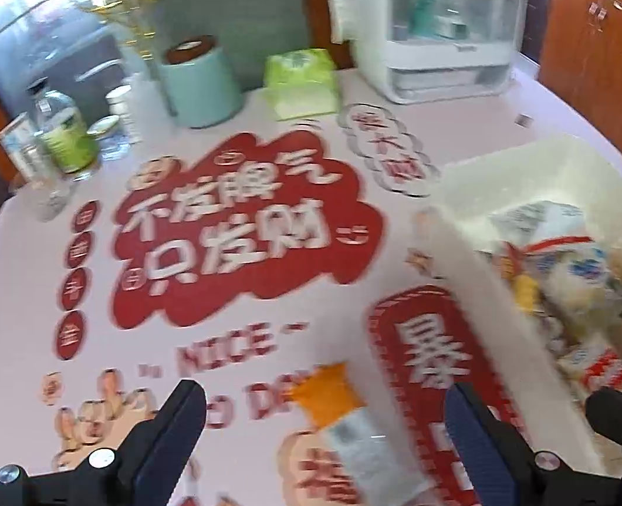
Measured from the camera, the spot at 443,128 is 48.0 cm away.
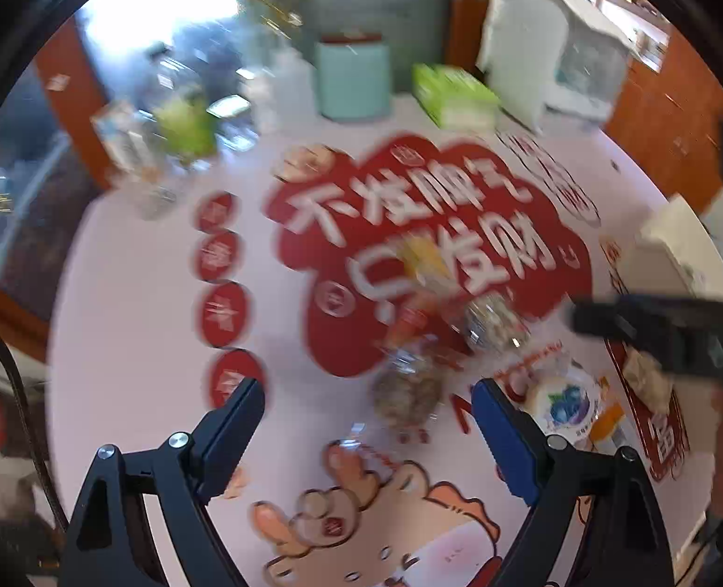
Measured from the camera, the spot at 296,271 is 24.7 cm away.
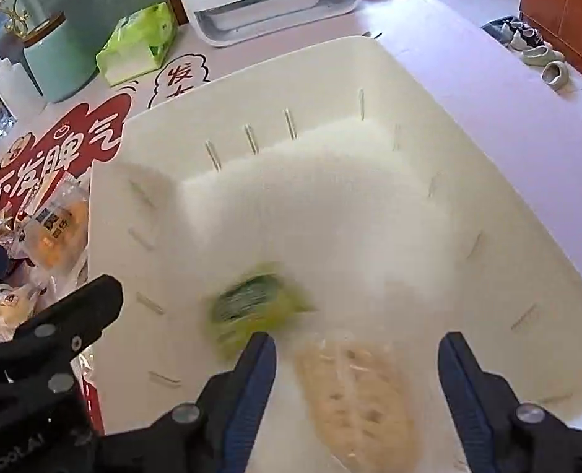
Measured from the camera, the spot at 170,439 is 7.0 cm away.
